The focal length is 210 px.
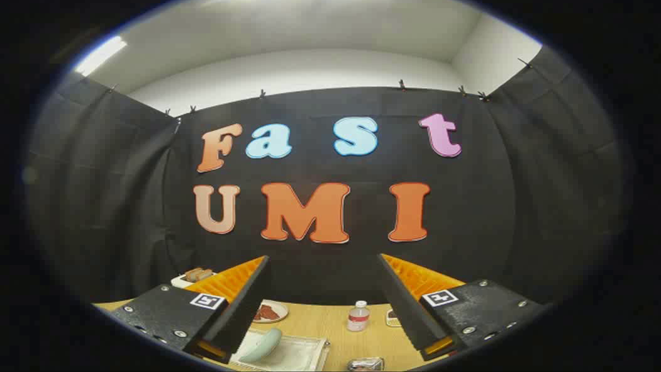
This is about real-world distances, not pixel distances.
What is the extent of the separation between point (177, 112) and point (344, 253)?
167.4 cm

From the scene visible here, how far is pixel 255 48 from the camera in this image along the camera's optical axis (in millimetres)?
1246

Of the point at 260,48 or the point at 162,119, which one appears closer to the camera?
the point at 162,119

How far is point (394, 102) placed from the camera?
0.80 meters

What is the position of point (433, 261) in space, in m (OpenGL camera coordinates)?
(0.406, -0.333, -0.683)

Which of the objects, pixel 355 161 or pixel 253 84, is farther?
pixel 253 84

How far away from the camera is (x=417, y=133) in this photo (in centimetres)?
76.9

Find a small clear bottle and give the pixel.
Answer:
(358, 316)

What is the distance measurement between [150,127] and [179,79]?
104.7 cm

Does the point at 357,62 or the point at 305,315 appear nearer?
the point at 305,315

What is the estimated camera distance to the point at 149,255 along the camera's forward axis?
69.9 cm

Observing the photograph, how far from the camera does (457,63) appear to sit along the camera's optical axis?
1268mm

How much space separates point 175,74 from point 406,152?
2183mm

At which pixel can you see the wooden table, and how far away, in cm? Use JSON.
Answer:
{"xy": [318, 325], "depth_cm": 54.9}

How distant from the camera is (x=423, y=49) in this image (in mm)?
1259

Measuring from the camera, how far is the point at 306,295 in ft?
2.33

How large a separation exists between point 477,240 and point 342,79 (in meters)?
1.34

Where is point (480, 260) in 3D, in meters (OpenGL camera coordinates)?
(0.640, -0.356, -0.648)

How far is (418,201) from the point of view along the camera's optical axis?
0.73 metres
